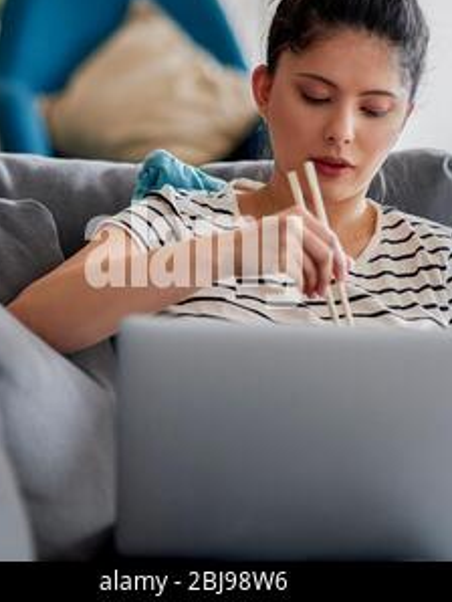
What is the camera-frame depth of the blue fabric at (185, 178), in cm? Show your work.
Opposite edges: (132, 195), (226, 184)
Physical size across the line of sight ≈ 16.1 cm
Size in the image = sqrt((226 - 132)^2 + (195 - 184)^2) = 95 px
Focal length ≈ 2440 px
Depth = focal length * physical size / size in the image = 2440 * 16.1 / 95 = 413.5 cm
